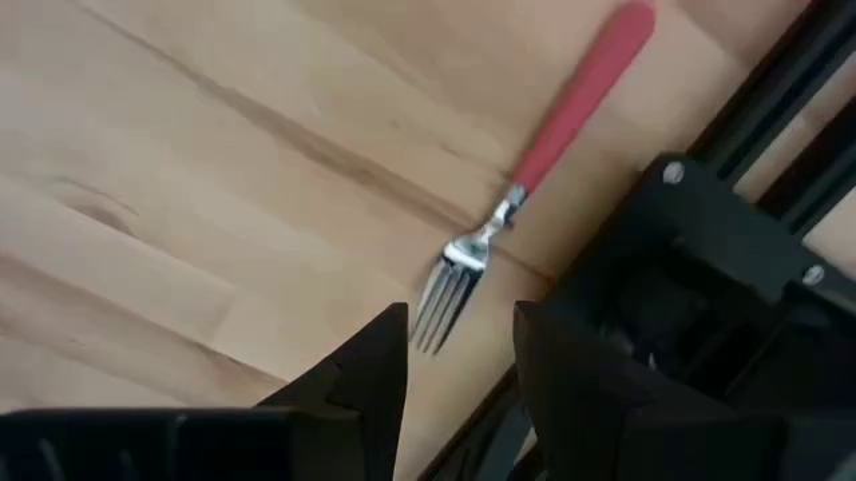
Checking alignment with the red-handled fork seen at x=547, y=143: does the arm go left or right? right
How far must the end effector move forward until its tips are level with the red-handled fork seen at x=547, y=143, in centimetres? 11.9
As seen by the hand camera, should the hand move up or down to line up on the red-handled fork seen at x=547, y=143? up
